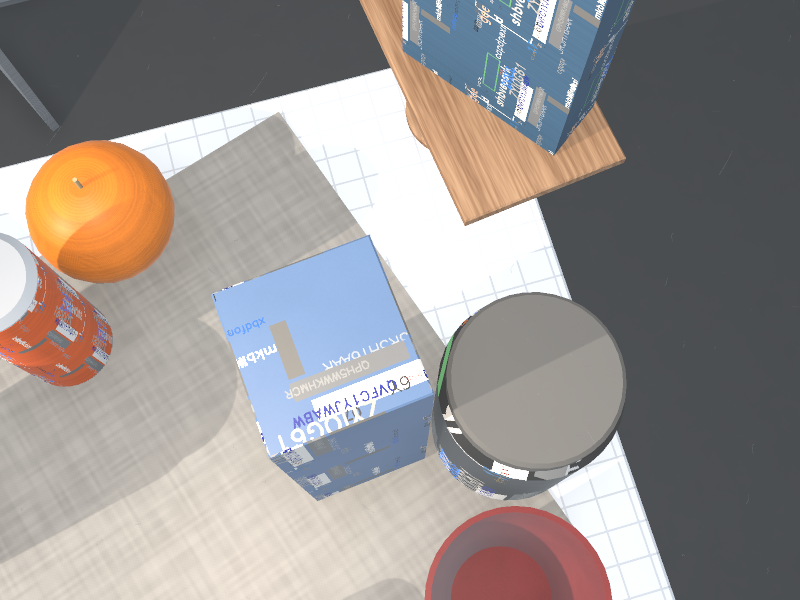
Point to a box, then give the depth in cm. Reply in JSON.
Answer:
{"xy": [329, 368], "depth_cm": 37.7}

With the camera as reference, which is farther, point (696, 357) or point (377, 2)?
point (696, 357)

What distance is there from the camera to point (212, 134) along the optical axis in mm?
636

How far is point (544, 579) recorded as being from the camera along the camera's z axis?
1.814ft

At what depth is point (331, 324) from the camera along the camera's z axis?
382mm

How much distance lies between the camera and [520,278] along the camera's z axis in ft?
1.994

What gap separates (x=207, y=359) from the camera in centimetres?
59.3

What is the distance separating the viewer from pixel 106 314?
1.973 feet

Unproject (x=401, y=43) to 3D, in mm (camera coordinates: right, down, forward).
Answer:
(1, -140, 534)

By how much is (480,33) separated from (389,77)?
192 millimetres

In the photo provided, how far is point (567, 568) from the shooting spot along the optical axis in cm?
51.3

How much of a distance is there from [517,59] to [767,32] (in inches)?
55.14

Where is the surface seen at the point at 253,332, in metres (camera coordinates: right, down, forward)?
(-0.057, 0.013, 0.381)

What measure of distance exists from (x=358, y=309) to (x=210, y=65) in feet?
4.551

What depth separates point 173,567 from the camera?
56.0 centimetres

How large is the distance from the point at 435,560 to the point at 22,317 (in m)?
0.230

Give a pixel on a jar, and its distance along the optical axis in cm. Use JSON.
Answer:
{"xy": [526, 395], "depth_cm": 44.2}

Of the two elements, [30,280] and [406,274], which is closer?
[30,280]

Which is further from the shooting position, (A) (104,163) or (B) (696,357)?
(B) (696,357)
